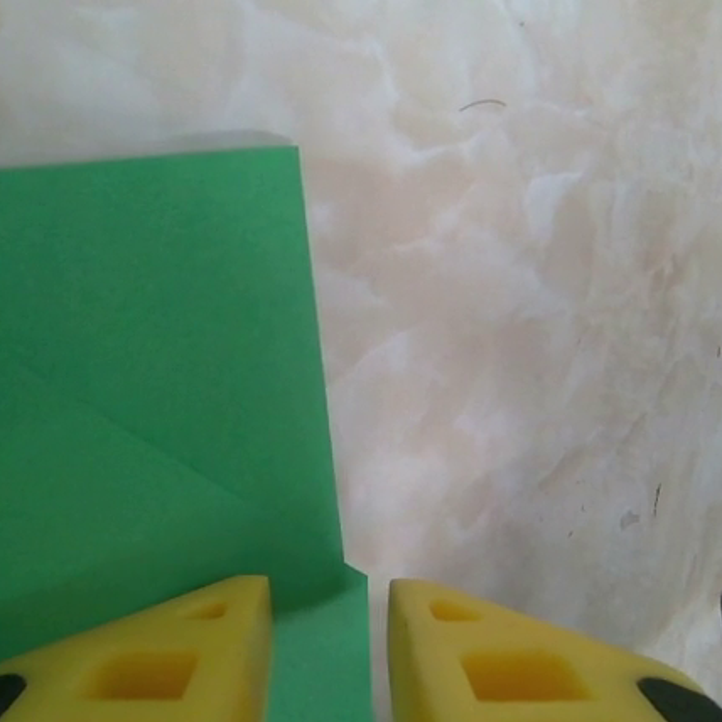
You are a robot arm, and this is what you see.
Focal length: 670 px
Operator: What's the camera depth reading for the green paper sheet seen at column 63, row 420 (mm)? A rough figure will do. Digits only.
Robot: 70
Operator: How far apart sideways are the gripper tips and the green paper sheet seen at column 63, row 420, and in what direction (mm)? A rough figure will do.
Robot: 28 to the left
